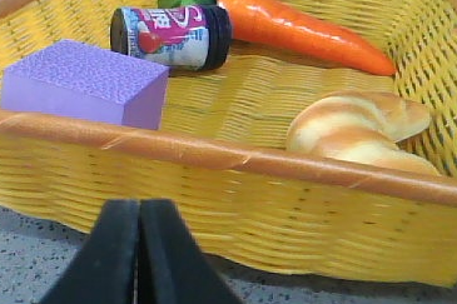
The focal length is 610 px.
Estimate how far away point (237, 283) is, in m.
0.27
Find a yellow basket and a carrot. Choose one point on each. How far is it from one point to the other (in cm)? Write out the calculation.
Yellow basket: at (273, 209), depth ≈ 23.9 cm
Carrot: at (262, 20), depth ≈ 46.1 cm
Difference in the image plane ≈ 10.8 cm
Depth difference = 46.1 - 23.9 = 22.2 cm
Total distance = sqrt(difference in the image plane^2 + depth difference^2) = sqrt(10.8^2 + 22.2^2) = 24.7 cm
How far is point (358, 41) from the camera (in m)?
0.45
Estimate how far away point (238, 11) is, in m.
0.47
